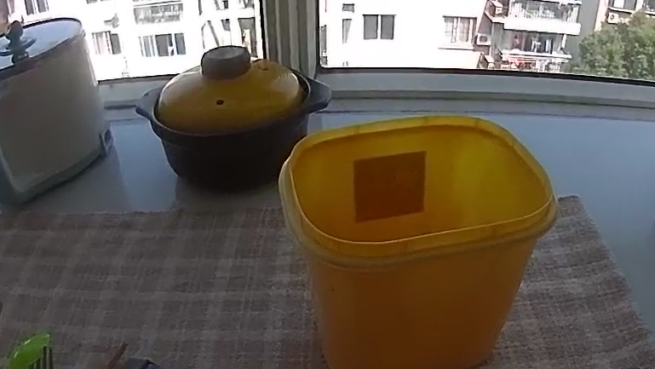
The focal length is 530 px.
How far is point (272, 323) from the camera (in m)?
0.378
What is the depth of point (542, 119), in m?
0.650
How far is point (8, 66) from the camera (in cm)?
41.6
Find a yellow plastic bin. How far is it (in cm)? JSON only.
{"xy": [419, 250], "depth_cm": 24.3}
